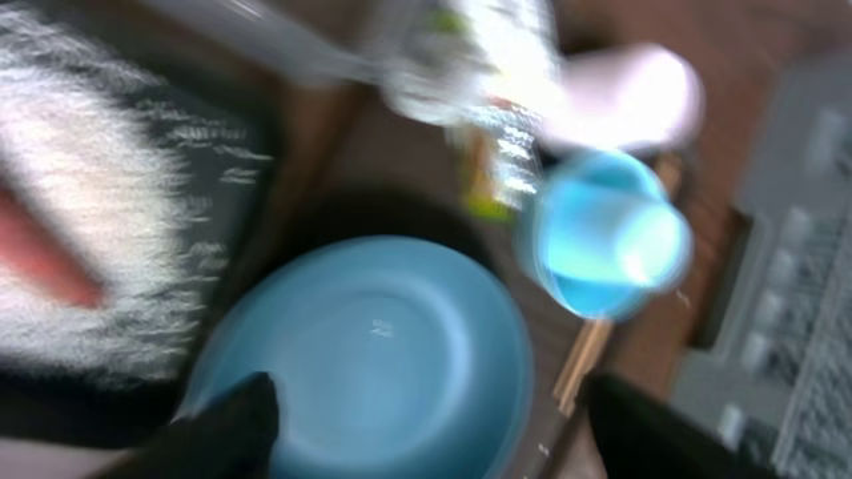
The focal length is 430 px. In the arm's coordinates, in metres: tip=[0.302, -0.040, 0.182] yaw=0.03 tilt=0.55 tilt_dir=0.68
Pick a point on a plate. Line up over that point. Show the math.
Plate: pixel (388, 351)
Going straight down, the gripper lands at: (293, 256)
Gap right in the image ≈ 0.061 m
Gap up in the image ≈ -0.071 m
Image right, in the arm's axes = (cos(yaw), sin(yaw)) = (cos(0.03), sin(0.03)) = (1.000, 0.030)
Image up, in the arm's axes = (-sin(yaw), cos(yaw)) = (-0.030, 1.000)
Move = gap right * image right + gap up * image up = 0.061 * (1.000, 0.030) + (-0.071) * (-0.030, 1.000) = (0.063, -0.069) m
Goal = tip + move = (0.302, -0.040) + (0.063, -0.069) = (0.365, -0.109) m
Length of the move = sqrt(0.063^2 + (-0.069)^2) = 0.093 m
Lined up before moving (within 0.02 m)? 0.093 >= 0.02, so no
